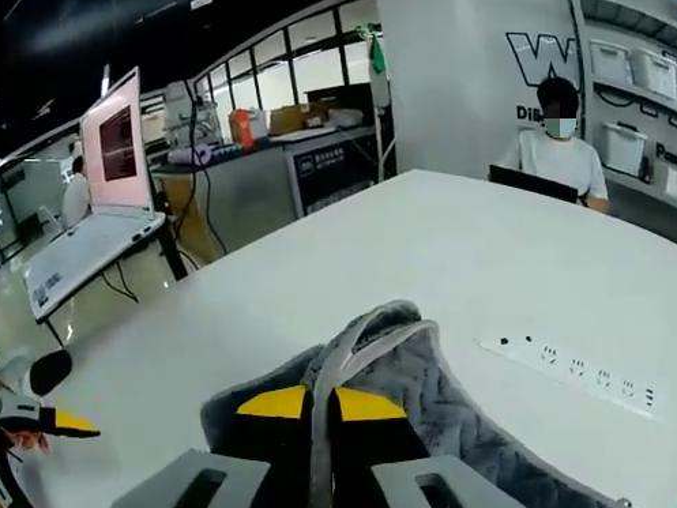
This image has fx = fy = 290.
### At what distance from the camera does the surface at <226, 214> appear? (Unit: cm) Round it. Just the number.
173

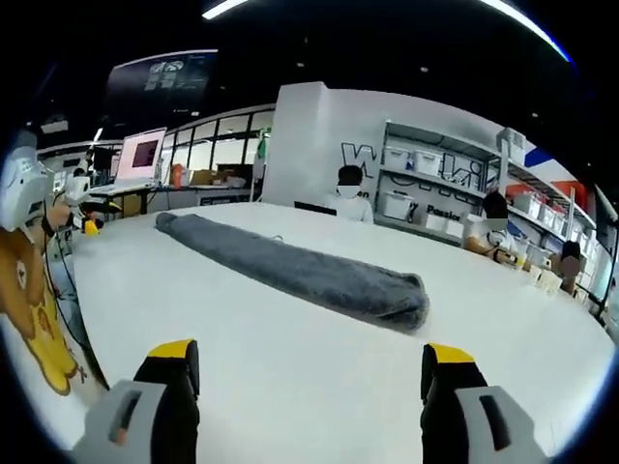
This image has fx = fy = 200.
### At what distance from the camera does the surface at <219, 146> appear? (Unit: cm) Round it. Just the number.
382

